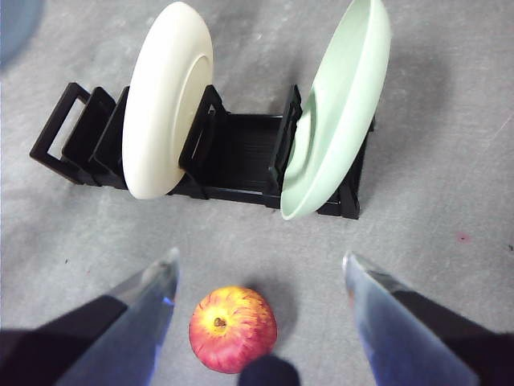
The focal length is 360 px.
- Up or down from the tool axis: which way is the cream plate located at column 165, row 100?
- Shift up.
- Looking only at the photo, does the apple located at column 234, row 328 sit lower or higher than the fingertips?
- The apple located at column 234, row 328 is lower in the photo.
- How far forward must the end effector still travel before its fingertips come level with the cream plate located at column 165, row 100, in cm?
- Approx. 18.7cm.
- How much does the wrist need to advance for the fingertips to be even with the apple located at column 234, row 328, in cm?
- 11.9cm from the fingertips.
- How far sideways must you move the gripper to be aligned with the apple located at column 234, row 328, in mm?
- From here, 23mm to the left.
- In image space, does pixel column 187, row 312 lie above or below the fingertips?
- In the picture, pixel column 187, row 312 is below the fingertips.
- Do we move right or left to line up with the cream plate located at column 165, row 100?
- Confirmed: left.
